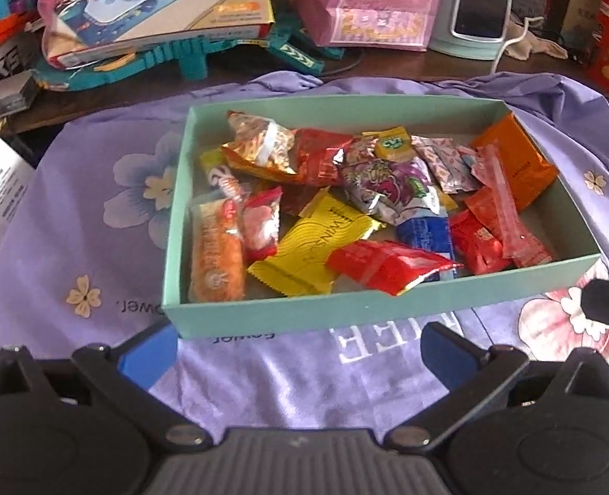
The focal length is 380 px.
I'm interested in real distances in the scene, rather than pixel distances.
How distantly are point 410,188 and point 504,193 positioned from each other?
0.107 metres

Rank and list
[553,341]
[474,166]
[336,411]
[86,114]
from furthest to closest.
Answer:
1. [86,114]
2. [474,166]
3. [553,341]
4. [336,411]

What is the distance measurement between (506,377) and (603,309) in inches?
3.78

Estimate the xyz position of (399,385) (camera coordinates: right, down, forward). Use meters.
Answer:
(0.072, 0.105, 0.272)

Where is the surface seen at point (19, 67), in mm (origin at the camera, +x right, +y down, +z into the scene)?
(-550, -341, 520)

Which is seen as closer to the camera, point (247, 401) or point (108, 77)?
point (247, 401)

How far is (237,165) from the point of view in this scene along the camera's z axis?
14.22 inches

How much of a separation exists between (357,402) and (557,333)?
0.656ft

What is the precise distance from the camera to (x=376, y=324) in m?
0.304

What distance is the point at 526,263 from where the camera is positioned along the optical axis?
0.327m

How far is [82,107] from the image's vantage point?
1.562 feet

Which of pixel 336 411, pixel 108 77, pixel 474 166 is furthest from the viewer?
pixel 108 77

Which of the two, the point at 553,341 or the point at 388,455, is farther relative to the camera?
the point at 553,341

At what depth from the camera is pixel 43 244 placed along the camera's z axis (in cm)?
33.3

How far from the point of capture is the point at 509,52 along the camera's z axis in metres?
0.605

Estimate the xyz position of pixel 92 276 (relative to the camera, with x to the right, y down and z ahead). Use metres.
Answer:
(-0.195, 0.029, 0.314)

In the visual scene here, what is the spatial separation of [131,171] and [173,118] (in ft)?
0.315

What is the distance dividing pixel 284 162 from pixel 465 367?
292 mm

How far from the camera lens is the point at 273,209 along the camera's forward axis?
1.067ft

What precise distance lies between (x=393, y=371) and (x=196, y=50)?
465 millimetres

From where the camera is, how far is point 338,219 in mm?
333

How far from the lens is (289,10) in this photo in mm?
543

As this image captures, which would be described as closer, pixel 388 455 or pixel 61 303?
pixel 388 455
